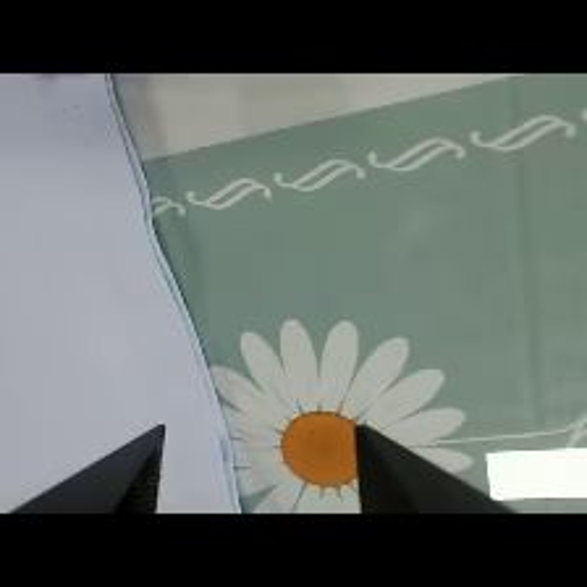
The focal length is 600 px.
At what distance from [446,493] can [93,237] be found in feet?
0.588

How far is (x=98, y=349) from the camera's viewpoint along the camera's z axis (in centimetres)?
27.6

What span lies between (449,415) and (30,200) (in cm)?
19.8

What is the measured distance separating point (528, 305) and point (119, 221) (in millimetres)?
165

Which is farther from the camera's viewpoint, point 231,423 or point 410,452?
point 231,423

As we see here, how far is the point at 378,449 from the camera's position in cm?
17.3

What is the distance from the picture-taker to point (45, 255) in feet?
0.863

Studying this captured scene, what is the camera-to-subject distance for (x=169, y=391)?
278mm

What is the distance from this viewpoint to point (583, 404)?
229mm

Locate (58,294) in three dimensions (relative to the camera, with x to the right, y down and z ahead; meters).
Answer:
(-0.088, -0.014, 0.269)

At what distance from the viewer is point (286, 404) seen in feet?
0.866

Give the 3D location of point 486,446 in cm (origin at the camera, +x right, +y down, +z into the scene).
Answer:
(9.7, 5.0, 25.2)

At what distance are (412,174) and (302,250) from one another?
51 millimetres

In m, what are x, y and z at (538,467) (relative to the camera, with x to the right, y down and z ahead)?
(0.118, 0.059, 0.250)

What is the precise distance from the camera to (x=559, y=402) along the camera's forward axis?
0.231 meters

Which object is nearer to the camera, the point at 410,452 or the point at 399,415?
the point at 410,452

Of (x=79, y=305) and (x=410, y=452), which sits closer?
(x=410, y=452)

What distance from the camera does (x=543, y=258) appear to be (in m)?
0.220

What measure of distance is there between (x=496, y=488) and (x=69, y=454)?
0.202 m

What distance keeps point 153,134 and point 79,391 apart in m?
0.126

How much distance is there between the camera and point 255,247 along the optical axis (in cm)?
24.5
